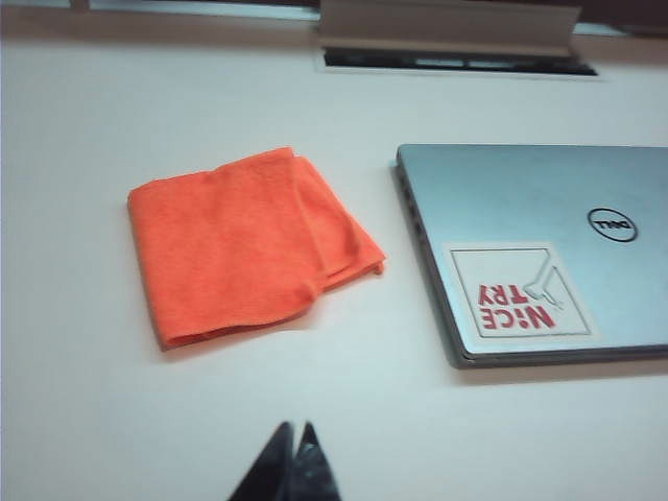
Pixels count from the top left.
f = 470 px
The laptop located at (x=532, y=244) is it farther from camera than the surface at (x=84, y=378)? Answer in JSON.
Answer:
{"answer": true}
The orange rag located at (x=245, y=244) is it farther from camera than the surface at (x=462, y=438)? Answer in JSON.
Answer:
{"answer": true}
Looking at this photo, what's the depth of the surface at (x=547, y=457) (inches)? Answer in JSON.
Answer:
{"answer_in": 10.8}
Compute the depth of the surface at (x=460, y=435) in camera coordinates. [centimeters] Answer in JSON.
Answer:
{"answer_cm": 28.0}
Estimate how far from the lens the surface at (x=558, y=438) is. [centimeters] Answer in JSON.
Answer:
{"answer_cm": 28.4}
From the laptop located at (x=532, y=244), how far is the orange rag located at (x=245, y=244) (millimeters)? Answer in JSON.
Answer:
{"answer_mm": 220}
